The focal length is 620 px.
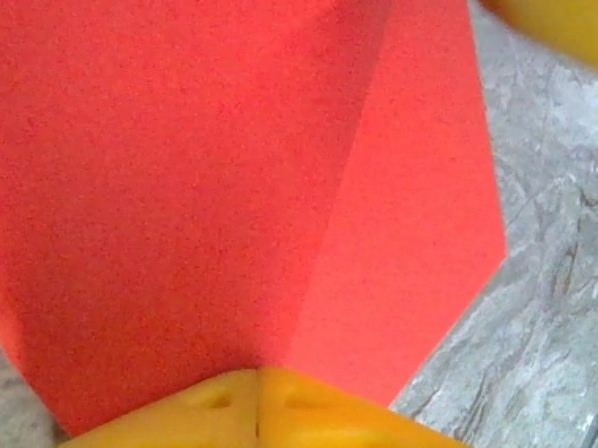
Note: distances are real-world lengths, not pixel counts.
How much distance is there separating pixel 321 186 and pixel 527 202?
0.079 meters

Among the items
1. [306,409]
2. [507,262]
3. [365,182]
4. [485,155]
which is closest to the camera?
[306,409]

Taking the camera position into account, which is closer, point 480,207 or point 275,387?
point 275,387

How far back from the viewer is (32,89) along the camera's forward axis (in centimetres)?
6.0

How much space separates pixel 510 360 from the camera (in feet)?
0.554

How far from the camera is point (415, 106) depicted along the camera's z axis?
0.364 ft

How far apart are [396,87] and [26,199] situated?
0.217 ft

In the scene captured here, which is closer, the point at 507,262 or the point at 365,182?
the point at 365,182

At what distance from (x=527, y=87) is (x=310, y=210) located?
0.075 m

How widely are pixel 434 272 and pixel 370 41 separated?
51 mm

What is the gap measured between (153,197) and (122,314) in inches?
0.57

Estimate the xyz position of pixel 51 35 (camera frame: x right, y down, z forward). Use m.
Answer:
(-0.025, -0.019, 0.060)

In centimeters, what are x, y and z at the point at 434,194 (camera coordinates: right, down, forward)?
(2.6, -0.6, 12.1)

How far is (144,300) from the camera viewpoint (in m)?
0.076

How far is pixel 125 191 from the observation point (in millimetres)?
71

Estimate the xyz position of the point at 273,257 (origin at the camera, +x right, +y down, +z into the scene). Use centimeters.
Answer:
(-0.4, 0.5, 9.1)

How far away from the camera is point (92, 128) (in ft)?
0.216

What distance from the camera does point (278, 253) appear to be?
9.2 centimetres

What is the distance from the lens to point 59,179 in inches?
2.53

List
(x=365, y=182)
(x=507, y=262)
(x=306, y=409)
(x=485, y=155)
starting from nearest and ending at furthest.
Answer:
(x=306, y=409)
(x=365, y=182)
(x=485, y=155)
(x=507, y=262)

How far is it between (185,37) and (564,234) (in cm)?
13.9

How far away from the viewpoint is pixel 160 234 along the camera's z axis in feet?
0.248

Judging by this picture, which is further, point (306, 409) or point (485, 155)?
point (485, 155)
